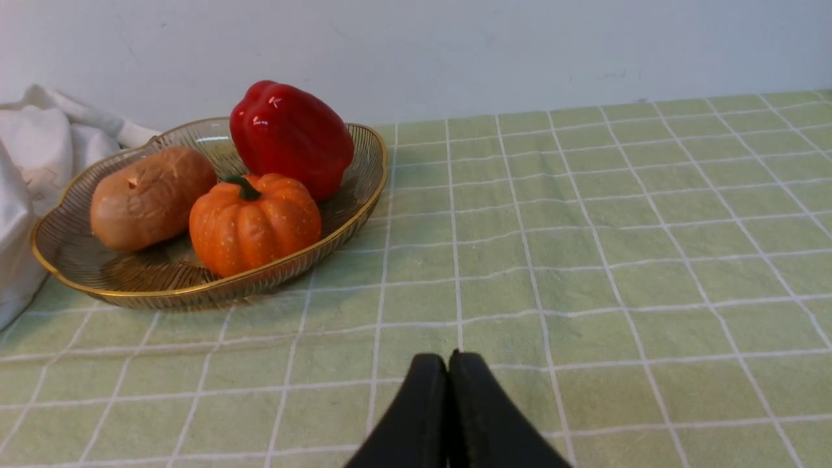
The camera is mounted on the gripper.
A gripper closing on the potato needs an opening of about 5.7 centimeters.
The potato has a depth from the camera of 39.1 centimeters.
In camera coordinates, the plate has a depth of 39.4 centimeters.
